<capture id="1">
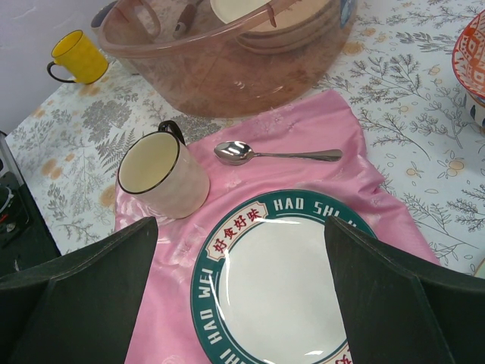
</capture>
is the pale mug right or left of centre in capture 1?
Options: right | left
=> left
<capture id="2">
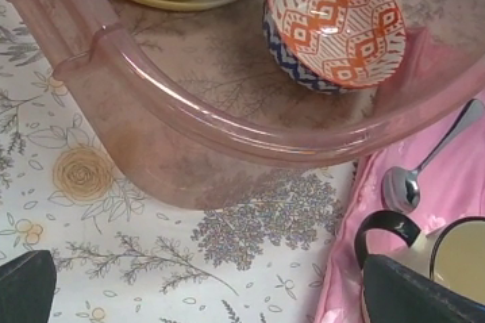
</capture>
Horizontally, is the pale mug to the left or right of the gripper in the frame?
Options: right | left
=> right
